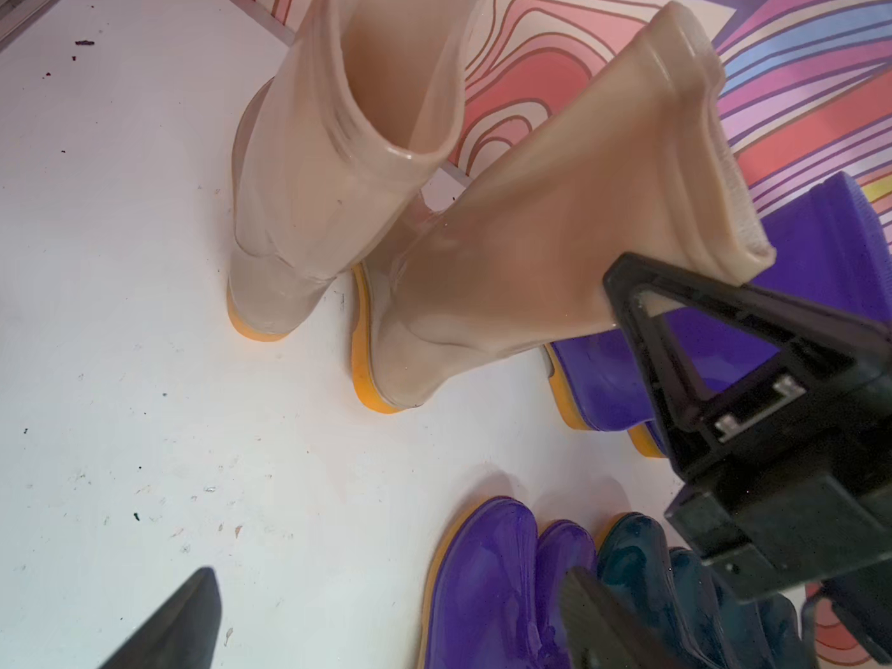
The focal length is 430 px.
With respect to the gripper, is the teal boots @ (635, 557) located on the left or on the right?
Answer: right
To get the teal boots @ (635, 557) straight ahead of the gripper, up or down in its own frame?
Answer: down
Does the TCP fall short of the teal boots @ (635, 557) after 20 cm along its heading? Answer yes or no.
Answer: yes
